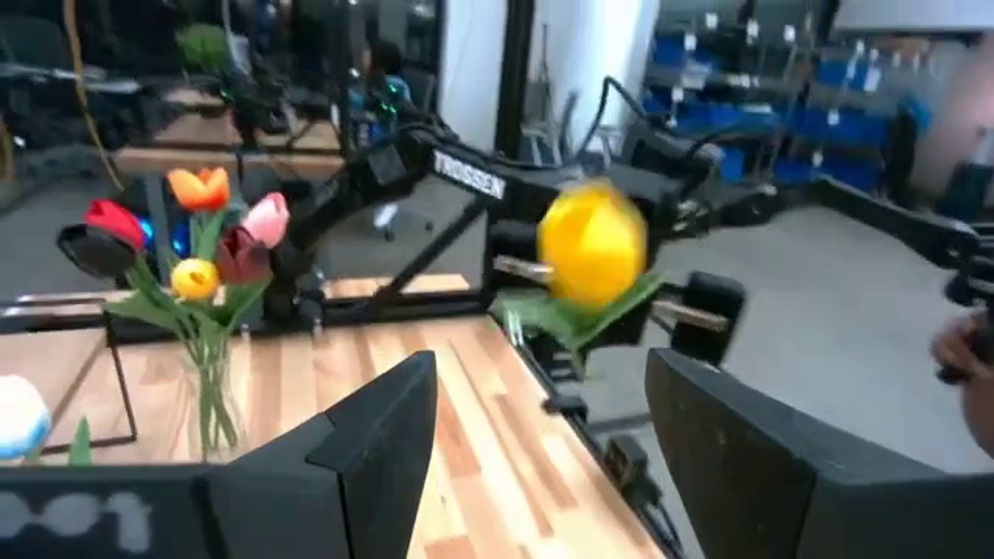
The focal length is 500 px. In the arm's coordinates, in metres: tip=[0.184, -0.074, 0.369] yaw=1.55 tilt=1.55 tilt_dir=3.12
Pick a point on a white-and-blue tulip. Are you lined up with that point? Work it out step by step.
White-and-blue tulip: pixel (25, 416)
Spot straight below the gripper: below the image
Offset right in the image ≈ -0.272 m
Offset up in the image ≈ 0.148 m
Image right, in the arm's axes = (cos(yaw), sin(yaw)) = (cos(1.55), sin(1.55)) = (0.021, 1.000)
Image up, in the arm's axes = (-sin(yaw), cos(yaw)) = (-1.000, 0.021)
Move = offset right × image right + offset up × image up = -0.272 × (0.021, 1.000) + 0.148 × (-1.000, 0.021) = (-0.154, -0.269) m
Goal = tip + move = (0.184, -0.074) + (-0.154, -0.269) = (0.030, -0.343) m
Distance to move = √((-0.154)² + (-0.269)²) = 0.310 m
Lined up (within 0.02 m)? 0.310 ≥ 0.02, so no
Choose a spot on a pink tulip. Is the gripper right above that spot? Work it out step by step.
Pink tulip: pixel (267, 218)
Spot straight below the gripper: below the image
Offset right in the image ≈ -0.194 m
Offset up in the image ≈ 0.304 m
Image right, in the arm's axes = (cos(yaw), sin(yaw)) = (cos(1.55), sin(1.55)) = (0.021, 1.000)
Image up, in the arm's axes = (-sin(yaw), cos(yaw)) = (-1.000, 0.021)
Move = offset right × image right + offset up × image up = -0.194 × (0.021, 1.000) + 0.304 × (-1.000, 0.021) = (-0.308, -0.188) m
Goal = tip + move = (0.184, -0.074) + (-0.308, -0.188) = (-0.124, -0.262) m
Distance to move = √((-0.308)² + (-0.188)²) = 0.361 m
Lined up (within 0.02 m)? 0.361 ≥ 0.02, so no
